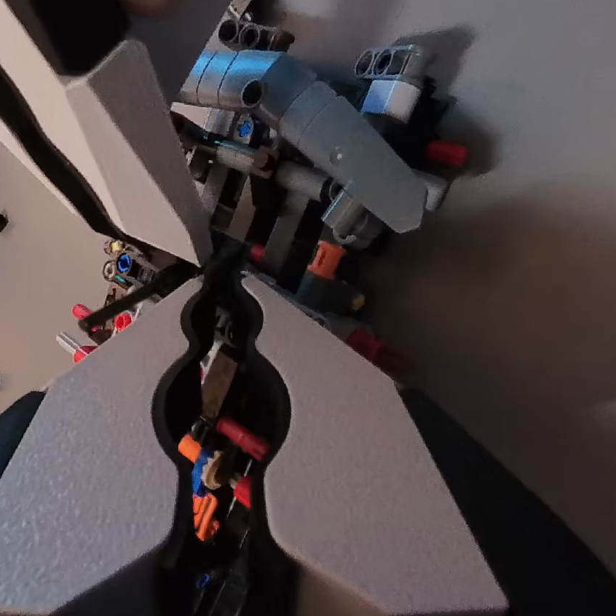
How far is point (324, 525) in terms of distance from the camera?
7.2 cm

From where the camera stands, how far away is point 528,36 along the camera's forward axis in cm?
15.3

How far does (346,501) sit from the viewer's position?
76 millimetres

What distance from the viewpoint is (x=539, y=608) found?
0.066 meters

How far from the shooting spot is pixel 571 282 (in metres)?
0.143

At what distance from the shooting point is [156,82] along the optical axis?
0.102 m

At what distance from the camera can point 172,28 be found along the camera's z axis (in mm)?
111

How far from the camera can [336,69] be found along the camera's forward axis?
0.590 feet
